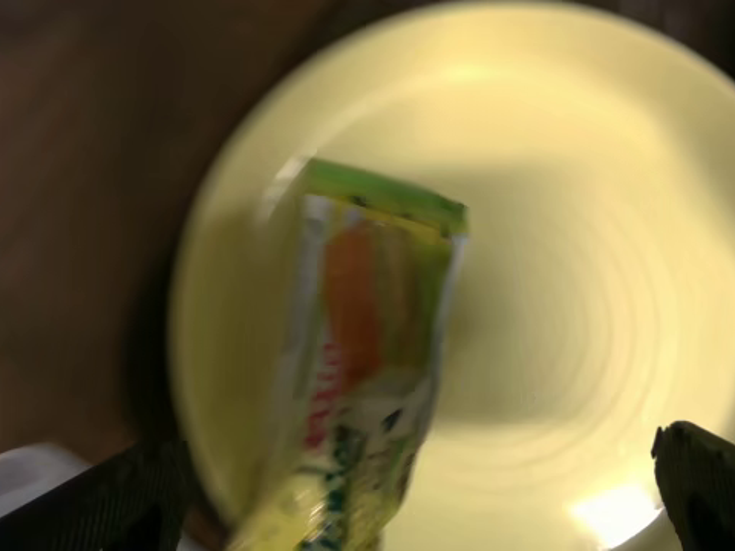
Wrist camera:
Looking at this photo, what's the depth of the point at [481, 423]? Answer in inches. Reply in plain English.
The camera is 6.0 inches from the point at [481, 423].
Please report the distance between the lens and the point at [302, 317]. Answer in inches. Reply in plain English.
Its depth is about 6.0 inches.
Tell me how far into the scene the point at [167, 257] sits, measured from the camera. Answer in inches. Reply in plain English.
The point at [167, 257] sits about 7.1 inches away.
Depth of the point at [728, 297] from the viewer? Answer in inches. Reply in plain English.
I'd say 5.4 inches.
